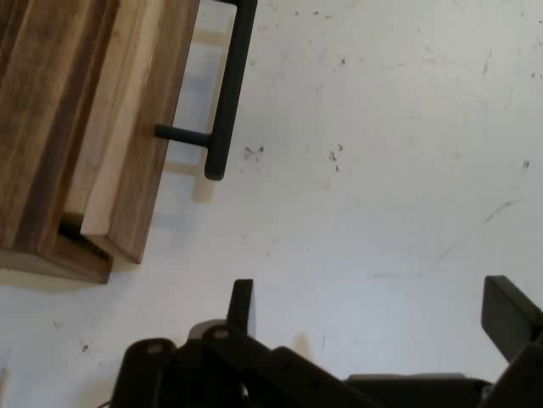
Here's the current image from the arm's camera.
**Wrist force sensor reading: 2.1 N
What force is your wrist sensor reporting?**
My wrist force sensor is reporting 2.1 N.

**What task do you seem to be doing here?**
Opening or closing a drawer

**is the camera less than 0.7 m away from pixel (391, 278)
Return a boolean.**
True

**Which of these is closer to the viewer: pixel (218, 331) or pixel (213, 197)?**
Pixel (218, 331).

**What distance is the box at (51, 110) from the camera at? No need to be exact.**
0.31 m.

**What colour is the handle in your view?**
The handle is black.

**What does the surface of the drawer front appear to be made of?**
Wood

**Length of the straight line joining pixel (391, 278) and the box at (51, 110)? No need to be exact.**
0.28 m.

